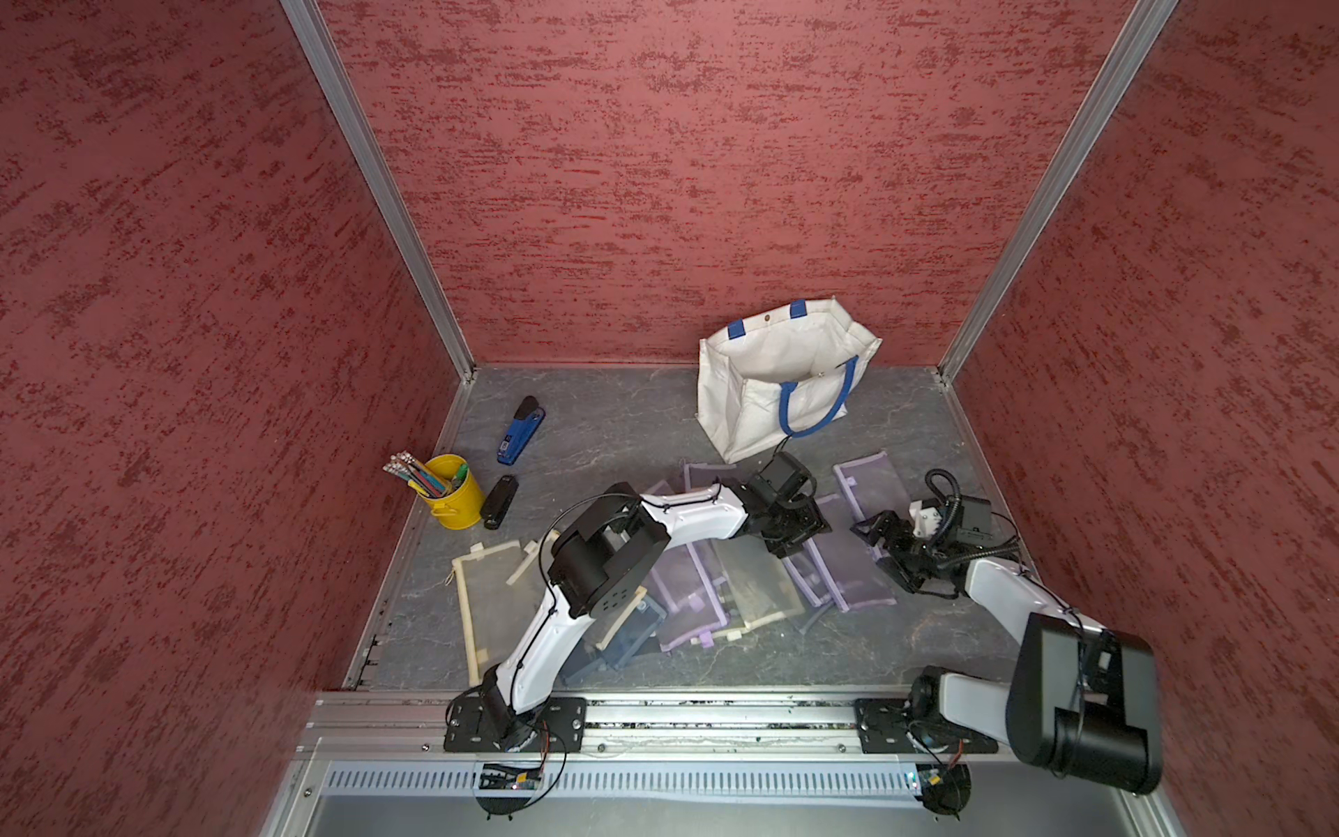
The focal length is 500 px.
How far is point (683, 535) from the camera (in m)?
0.609
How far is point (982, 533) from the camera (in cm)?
71.5
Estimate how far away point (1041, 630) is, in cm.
45.3
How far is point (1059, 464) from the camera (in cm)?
90.6
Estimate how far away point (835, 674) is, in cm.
80.8
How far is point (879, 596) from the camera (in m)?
0.886
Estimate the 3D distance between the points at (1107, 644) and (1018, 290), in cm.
78.6
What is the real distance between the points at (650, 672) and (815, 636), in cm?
27.9
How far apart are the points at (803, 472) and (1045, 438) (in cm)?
52.3
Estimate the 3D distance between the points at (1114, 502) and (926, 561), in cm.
32.3
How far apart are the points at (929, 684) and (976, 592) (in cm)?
15.8
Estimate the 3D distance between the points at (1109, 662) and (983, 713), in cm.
15.2
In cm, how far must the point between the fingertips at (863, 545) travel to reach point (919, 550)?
13.5
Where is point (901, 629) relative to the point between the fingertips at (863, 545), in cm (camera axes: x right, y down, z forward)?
4.4, 12.7, -5.6
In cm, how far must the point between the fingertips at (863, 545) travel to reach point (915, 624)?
14.8
